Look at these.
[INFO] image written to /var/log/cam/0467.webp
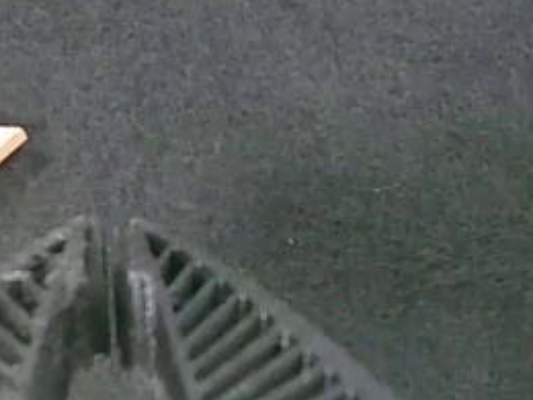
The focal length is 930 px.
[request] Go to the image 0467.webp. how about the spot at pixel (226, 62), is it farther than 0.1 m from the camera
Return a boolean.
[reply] True
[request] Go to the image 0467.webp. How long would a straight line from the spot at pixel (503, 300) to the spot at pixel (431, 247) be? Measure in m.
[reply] The distance of the spot at pixel (503, 300) from the spot at pixel (431, 247) is about 0.017 m.
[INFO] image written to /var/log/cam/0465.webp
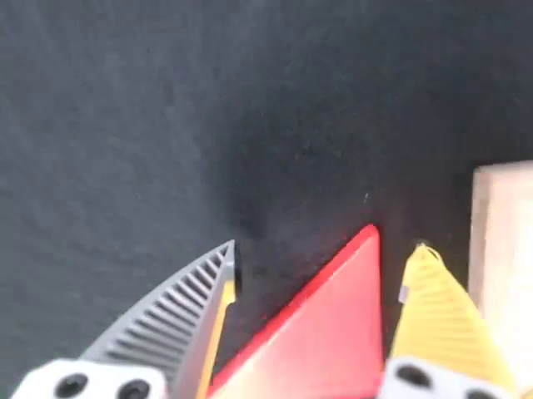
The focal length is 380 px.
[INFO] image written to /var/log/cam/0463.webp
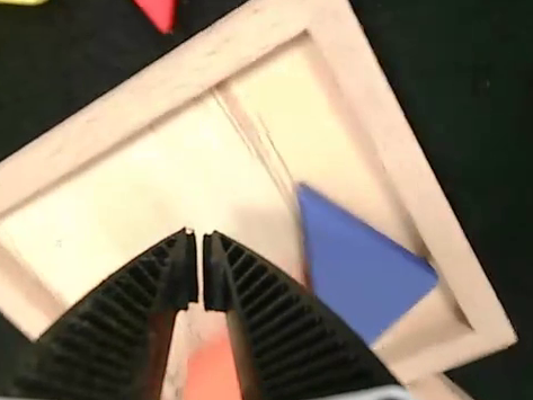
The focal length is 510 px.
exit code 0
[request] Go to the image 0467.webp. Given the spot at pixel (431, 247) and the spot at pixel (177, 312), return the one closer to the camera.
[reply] For the spot at pixel (431, 247) versus the spot at pixel (177, 312), closer to the camera is the spot at pixel (177, 312).
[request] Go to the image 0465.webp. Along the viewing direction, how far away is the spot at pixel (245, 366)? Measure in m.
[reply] Measured from the camera, the spot at pixel (245, 366) is 0.140 m away.
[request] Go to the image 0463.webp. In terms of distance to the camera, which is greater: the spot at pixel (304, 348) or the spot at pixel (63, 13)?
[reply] For the spot at pixel (304, 348) versus the spot at pixel (63, 13), the deeper object is the spot at pixel (63, 13).
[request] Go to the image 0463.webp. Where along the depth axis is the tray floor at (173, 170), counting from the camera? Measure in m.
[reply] The tray floor at (173, 170) sits 0.135 m from the camera.
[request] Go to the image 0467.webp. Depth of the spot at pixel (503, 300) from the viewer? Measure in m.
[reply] From where the picture was taken, the spot at pixel (503, 300) is about 0.190 m away.
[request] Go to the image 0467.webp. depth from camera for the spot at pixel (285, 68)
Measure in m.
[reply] The camera is separated from the spot at pixel (285, 68) by 0.193 m.
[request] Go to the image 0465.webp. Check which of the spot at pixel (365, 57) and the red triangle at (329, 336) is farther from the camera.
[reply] Of the spot at pixel (365, 57) and the red triangle at (329, 336), the one with the larger depth is the red triangle at (329, 336).
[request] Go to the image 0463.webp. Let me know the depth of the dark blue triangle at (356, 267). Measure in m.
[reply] Seen from the camera, the dark blue triangle at (356, 267) lies at a depth of 0.144 m.
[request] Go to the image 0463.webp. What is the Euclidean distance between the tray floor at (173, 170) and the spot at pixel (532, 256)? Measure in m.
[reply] A string stretched from the tray floor at (173, 170) to the spot at pixel (532, 256) would measure 0.106 m.
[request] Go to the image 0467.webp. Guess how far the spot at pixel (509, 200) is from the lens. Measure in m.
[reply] The distance from the camera to the spot at pixel (509, 200) is 0.195 m.
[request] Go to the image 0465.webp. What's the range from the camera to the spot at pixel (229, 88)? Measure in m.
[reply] The camera sees the spot at pixel (229, 88) at a depth of 0.109 m.
